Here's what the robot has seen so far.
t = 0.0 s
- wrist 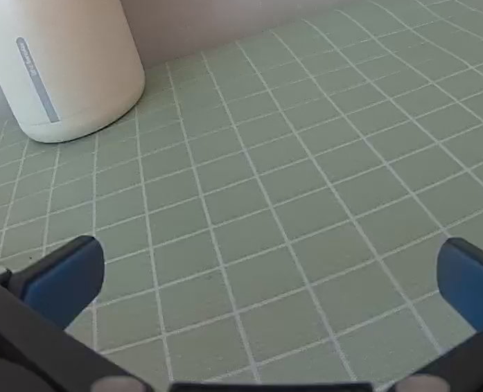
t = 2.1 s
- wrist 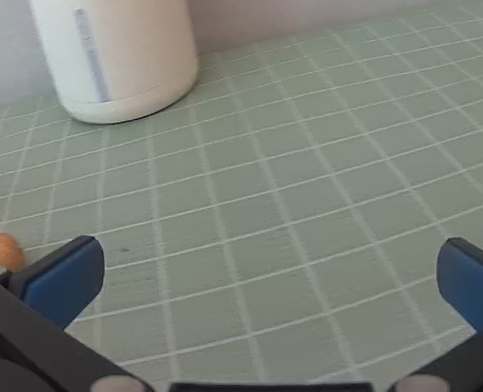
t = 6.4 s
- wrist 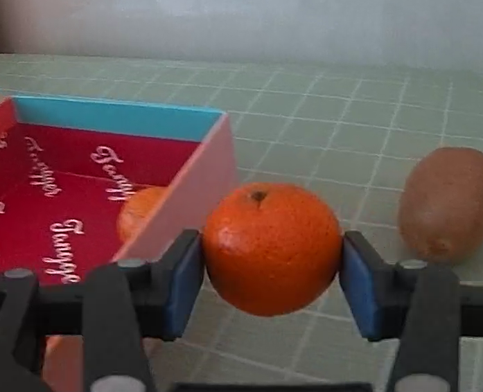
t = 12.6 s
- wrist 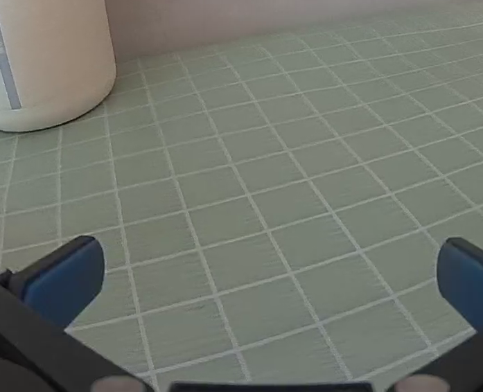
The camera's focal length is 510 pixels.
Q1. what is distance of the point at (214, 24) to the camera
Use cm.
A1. ~48.0 centimeters

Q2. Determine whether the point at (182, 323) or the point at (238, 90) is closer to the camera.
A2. The point at (182, 323)

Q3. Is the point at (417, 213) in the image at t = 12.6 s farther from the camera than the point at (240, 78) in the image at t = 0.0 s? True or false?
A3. False

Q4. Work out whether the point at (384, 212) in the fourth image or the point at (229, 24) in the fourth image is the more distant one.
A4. The point at (229, 24) in the fourth image

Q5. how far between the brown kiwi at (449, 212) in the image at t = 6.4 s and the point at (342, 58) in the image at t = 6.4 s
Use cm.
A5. ~28.2 centimeters

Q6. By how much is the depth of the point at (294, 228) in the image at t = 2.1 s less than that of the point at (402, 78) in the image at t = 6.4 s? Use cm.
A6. 11.2 centimeters

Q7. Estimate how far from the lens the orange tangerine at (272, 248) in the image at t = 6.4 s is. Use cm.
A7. ~11.3 centimeters

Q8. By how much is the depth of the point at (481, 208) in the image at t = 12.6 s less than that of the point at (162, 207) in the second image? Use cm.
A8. 5.5 centimeters

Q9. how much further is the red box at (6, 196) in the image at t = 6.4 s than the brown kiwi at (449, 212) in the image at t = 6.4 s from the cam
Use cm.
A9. ~11.2 centimeters

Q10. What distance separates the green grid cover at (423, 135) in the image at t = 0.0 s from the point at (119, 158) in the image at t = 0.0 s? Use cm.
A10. ~21.5 centimeters

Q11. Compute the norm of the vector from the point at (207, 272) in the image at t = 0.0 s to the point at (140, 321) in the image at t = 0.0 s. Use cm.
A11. ~4.3 centimeters

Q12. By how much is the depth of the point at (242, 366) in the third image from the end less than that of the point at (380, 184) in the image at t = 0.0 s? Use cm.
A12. 6.8 centimeters

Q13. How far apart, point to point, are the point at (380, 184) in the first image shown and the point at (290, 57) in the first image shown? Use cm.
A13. ~19.4 centimeters

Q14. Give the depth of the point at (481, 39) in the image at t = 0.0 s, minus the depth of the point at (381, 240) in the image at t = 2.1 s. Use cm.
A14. 12.4 centimeters

